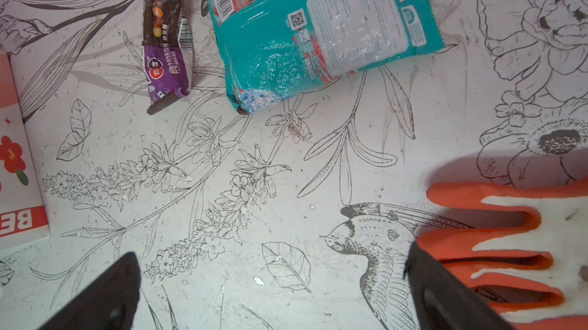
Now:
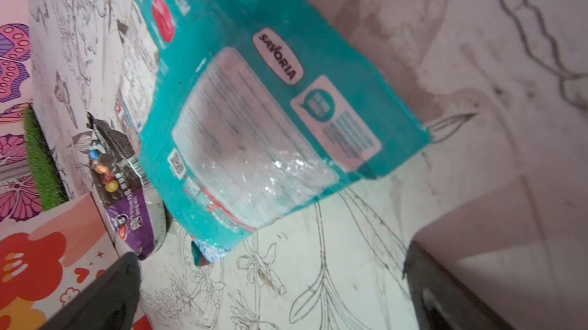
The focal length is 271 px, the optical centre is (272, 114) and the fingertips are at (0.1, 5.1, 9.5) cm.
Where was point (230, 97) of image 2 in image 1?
out of view
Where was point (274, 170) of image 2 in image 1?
[379, 35]
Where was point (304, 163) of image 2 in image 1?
[397, 35]
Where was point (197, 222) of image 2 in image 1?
[277, 68]
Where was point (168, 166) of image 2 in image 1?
[284, 20]
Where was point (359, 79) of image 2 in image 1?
[426, 14]
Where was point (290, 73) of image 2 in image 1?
out of view
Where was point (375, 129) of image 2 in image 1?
[426, 35]
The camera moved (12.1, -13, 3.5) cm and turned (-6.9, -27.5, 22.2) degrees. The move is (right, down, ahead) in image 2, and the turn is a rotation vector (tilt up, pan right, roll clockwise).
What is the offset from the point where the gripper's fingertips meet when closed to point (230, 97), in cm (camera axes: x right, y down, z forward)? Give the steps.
Same point in image 1: out of view, so can't triangulate
Depth by eye ~ 10.0 cm
Right of the camera = (x - centre x) * depth / focal length = (230 - 272) * 10.0 / 271 = -1.5 cm
Down from the camera = (y - centre y) * depth / focal length = (97 - 114) * 10.0 / 271 = -0.6 cm
Offset = (right, down, depth) - fingertips = (-1.5, -0.6, 10.0) - (0.1, 5.1, 9.5) = (-1.6, -5.7, 0.5) cm
Between the fingers? no
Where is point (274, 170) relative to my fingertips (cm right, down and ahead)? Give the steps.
Same point in image 1: (379, 35)
Lens distortion: small
Corrected for the turn = (379, 35) rotated by (6.9, 27.5, -22.2) degrees = (522, -123)
Parallax in y = -123 - 170 = -293 px
Pixels from centre = -123 - 114 = -237 px
Depth = (focal length * move down - pixels from centre * move ahead) / parallax = (271 * (-13) - (-237) * 3.5) / (-293) = (-3523 - (-829.5)) / (-293) = -2693.5 / (-293) = 9.2 cm
Right of the camera = (x - centre x) * depth / focal length = (274 - 272) * 9.2 / 271 = 0.1 cm
Down from the camera = (y - centre y) * depth / focal length = (170 - 114) * 9.2 / 271 = 1.9 cm
Offset = (right, down, depth) - fingertips = (0.1, 1.9, 9.2) - (0.1, 5.1, 9.5) = (0.0, -3.2, -0.3) cm
Between the fingers? no
